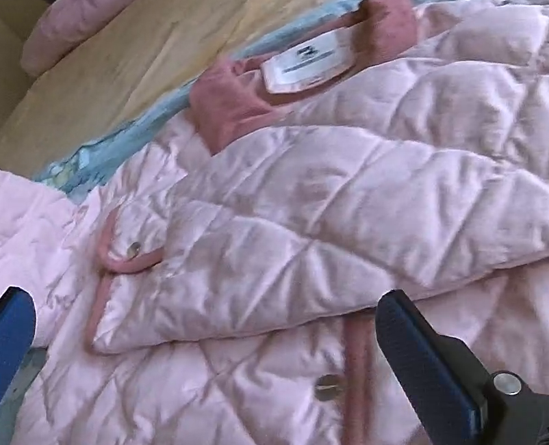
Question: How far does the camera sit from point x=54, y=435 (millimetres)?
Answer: about 259 millimeters

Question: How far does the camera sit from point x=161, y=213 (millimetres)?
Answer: about 332 millimeters

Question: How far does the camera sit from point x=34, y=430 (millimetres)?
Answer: about 263 millimeters

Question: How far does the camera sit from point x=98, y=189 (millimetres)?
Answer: about 443 millimeters

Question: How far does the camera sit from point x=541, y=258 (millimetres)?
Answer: about 172 millimeters

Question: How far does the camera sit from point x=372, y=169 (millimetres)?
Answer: about 235 millimeters

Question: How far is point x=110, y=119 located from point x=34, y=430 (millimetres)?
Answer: about 539 millimeters

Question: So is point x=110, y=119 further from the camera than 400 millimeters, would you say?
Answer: yes

